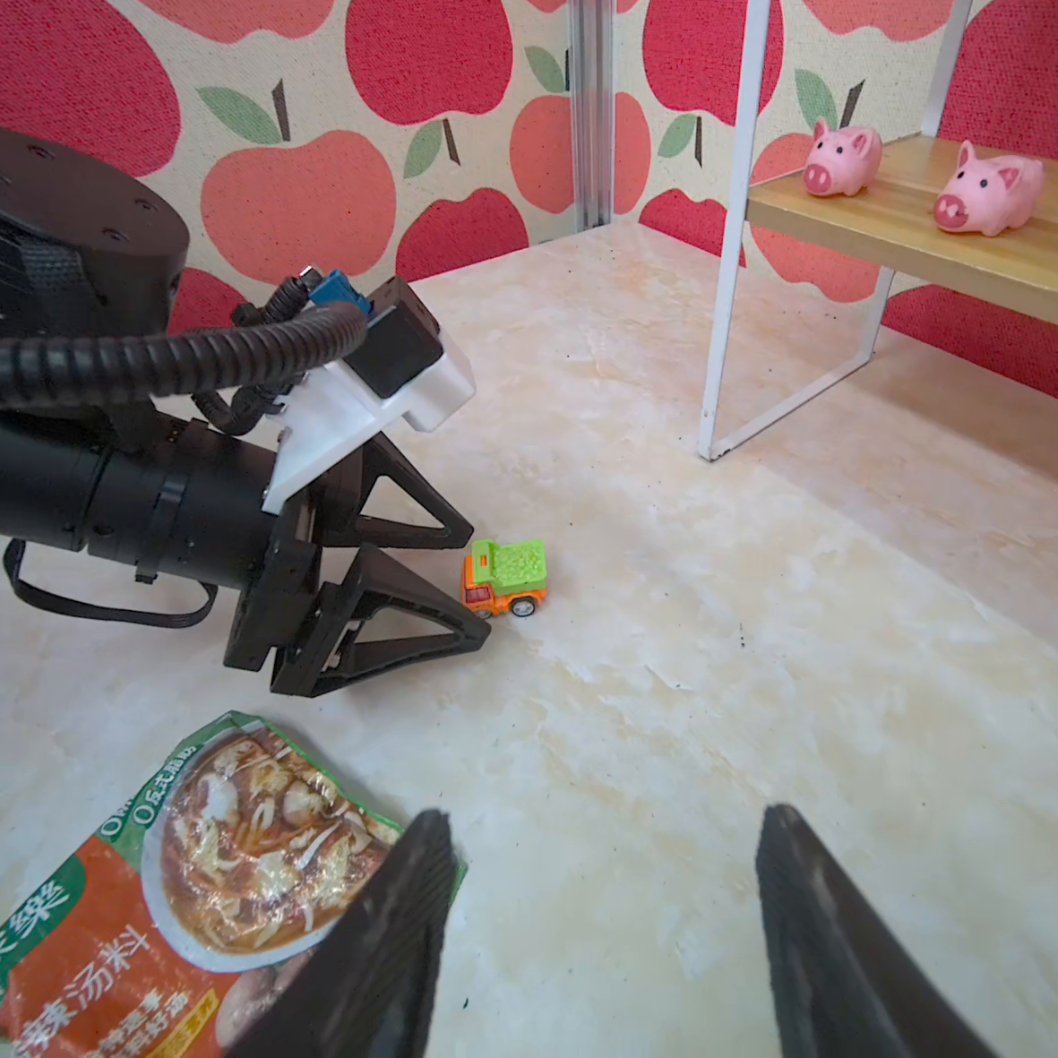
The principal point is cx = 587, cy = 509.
Query: What translation vector, in cm, points from the camera to the packet? Axes: x forward, y left, z up.
Result: 21.0, 15.0, -14.1
Query: Report the vector from the camera to the truck as three numbers in cm, with axes x forward, y left, z up.
Result: 31.4, 5.2, -3.8
